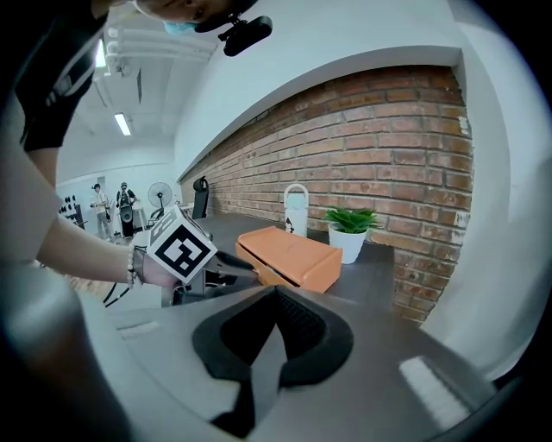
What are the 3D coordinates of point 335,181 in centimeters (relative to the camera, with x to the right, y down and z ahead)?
(25.3, -16.8, 51.8)

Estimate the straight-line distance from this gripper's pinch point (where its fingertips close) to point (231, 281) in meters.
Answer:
0.142

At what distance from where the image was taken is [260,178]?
0.856 metres

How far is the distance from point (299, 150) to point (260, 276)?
595 mm

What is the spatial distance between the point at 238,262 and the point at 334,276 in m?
0.216

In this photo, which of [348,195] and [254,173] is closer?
[348,195]

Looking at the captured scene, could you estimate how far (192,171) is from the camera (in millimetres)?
2205

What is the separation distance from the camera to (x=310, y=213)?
2.100 ft

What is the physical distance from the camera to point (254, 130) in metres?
0.802

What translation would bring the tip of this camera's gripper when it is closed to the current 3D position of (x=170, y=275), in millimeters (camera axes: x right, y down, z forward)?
(-159, 33, 59)

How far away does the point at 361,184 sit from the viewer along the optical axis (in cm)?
44.3

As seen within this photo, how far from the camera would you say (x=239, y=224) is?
2.666 feet

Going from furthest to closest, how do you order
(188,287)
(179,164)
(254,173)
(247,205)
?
(179,164) > (247,205) > (254,173) > (188,287)

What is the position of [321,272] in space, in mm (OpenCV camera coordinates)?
(84, 95, 227)

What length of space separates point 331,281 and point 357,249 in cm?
13.2

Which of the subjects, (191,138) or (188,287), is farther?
(191,138)

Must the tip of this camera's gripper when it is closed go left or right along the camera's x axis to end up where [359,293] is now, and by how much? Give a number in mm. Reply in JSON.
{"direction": "right", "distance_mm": 192}

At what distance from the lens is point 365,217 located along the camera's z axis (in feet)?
1.004

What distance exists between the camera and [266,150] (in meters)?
0.762

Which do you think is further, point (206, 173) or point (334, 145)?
point (206, 173)

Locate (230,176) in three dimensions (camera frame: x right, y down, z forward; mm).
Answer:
(-416, -413, 1142)

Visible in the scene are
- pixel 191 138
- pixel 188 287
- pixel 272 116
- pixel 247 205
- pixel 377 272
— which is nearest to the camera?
pixel 188 287

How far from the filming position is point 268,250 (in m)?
0.308

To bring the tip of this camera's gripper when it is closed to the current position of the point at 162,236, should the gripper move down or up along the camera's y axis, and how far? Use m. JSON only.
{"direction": "up", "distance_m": 0.035}

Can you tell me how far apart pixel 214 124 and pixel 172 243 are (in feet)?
4.072

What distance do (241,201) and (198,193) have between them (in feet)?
2.593

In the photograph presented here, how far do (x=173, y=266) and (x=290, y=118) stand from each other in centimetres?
78.1
